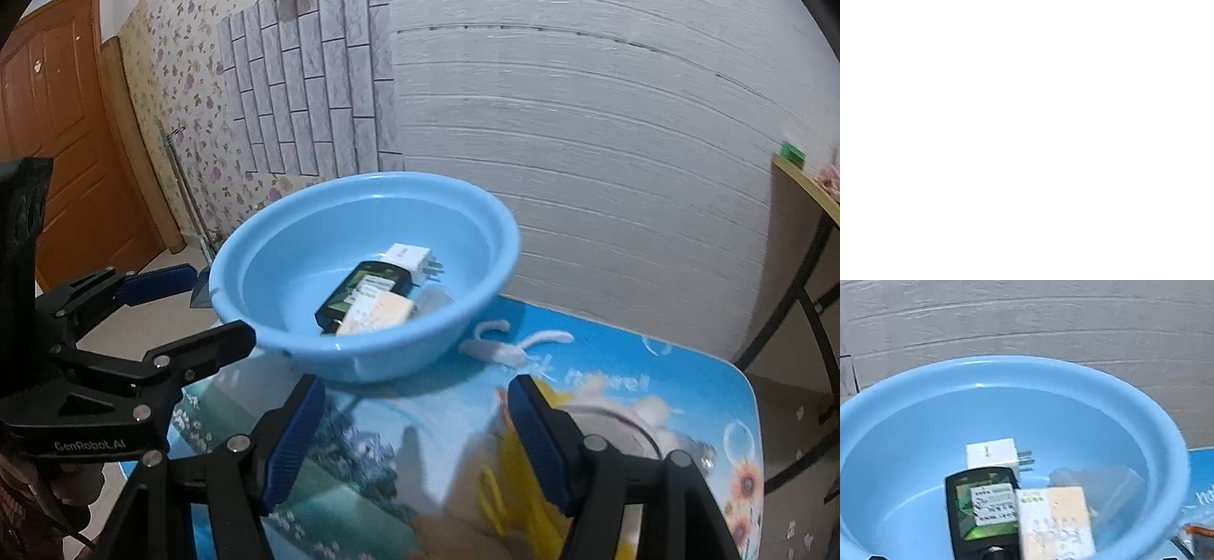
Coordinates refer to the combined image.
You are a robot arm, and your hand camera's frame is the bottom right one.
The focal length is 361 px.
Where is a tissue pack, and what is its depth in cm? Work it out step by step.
Position in the image: (1054, 531)
Endpoints: (1019, 532), (1090, 523)
Size in pixels = √((1090 - 1019)² + (532 - 523)²) = 72 px
Actual size ≈ 4.7 cm
Depth = focal length · actual size / size in pixels = 361 · 4.7 / 72 = 23.6 cm
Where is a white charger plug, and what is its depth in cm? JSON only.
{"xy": [993, 453], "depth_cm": 31.9}
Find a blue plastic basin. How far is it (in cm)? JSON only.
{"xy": [855, 445], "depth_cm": 25.4}
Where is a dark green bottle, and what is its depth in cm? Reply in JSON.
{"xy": [981, 516], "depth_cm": 26.1}
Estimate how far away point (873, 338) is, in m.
0.641
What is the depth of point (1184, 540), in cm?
25.7
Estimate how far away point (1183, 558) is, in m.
0.256
